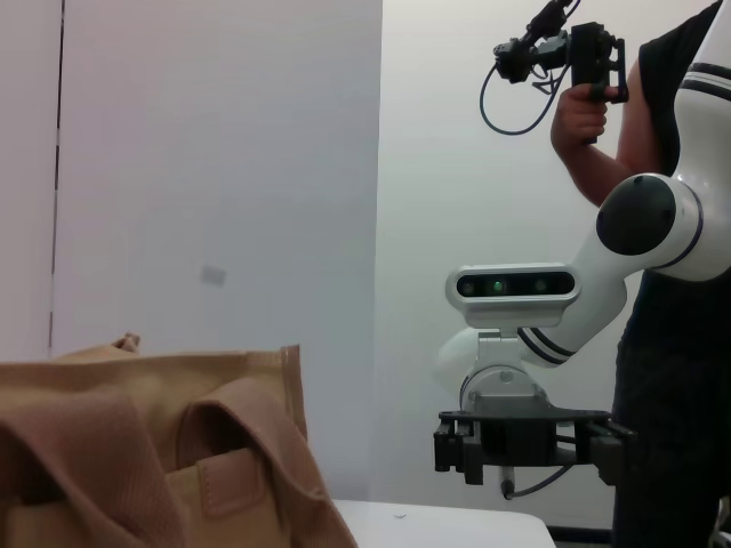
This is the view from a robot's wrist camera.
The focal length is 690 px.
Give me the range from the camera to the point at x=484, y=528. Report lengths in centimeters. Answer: I'd say 84.7 centimeters.
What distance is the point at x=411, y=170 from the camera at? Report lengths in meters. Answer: Estimated at 1.813 meters.
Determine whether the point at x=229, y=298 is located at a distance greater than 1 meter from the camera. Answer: No.
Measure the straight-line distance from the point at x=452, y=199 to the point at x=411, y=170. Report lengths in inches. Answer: Around 5.1 inches, point to point.
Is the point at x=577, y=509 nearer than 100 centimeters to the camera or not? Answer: No.
